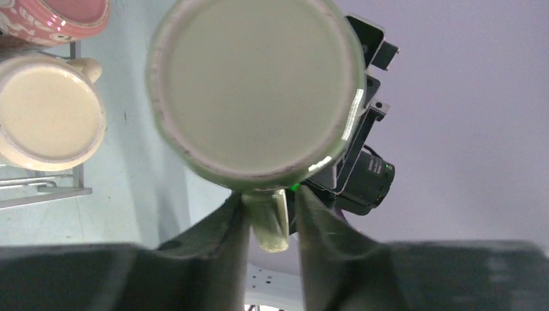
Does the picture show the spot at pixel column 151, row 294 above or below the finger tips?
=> Below.
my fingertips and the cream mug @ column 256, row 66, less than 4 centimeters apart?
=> No.
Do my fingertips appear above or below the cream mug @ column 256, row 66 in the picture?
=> Below.
